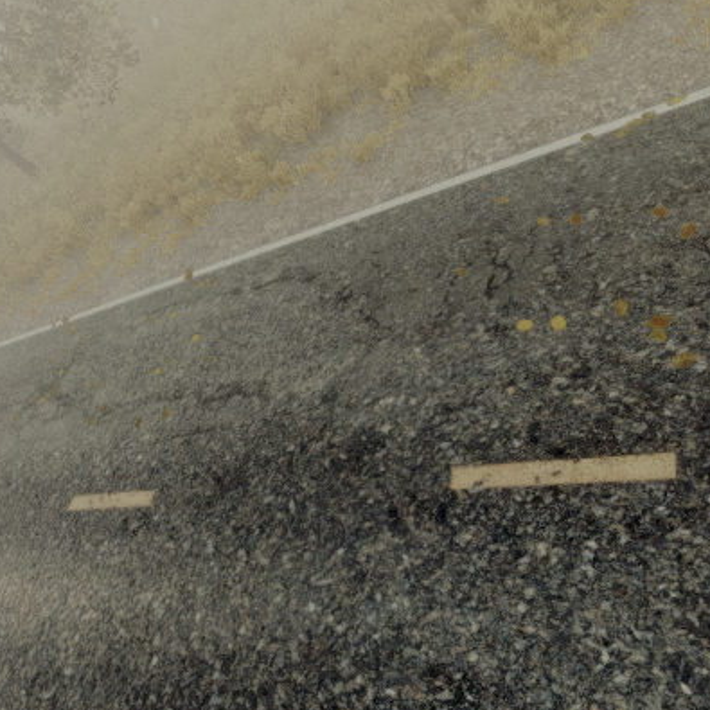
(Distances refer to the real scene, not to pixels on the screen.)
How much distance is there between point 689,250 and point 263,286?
190 inches

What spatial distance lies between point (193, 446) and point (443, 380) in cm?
294

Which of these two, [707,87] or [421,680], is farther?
[707,87]

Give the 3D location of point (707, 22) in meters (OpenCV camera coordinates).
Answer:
(3.45, -3.22, 5.71)

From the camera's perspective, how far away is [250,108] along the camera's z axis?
12022 mm

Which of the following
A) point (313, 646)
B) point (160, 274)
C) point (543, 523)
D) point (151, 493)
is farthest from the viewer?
point (160, 274)

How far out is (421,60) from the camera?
27.1 feet

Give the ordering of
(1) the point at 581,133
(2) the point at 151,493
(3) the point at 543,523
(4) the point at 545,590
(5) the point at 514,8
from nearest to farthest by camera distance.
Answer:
(4) the point at 545,590 < (3) the point at 543,523 < (1) the point at 581,133 < (2) the point at 151,493 < (5) the point at 514,8

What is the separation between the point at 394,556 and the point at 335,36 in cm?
1024

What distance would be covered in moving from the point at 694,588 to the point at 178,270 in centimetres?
844

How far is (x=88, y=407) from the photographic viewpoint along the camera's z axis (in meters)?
8.07

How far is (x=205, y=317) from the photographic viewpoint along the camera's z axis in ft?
25.5

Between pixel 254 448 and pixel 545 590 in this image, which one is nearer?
pixel 545 590

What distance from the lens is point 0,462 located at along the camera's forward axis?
8.62 metres

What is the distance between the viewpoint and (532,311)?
464cm

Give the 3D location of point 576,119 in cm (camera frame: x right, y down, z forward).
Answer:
(233, -244, 612)

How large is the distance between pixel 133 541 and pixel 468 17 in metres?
8.61

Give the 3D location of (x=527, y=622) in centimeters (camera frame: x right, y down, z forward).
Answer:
(104, 162, 328)

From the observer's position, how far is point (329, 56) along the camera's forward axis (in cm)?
1084

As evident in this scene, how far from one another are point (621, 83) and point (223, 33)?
12083 millimetres

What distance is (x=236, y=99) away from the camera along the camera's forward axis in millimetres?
11320

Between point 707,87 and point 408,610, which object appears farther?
point 707,87

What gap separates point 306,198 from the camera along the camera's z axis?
337 inches
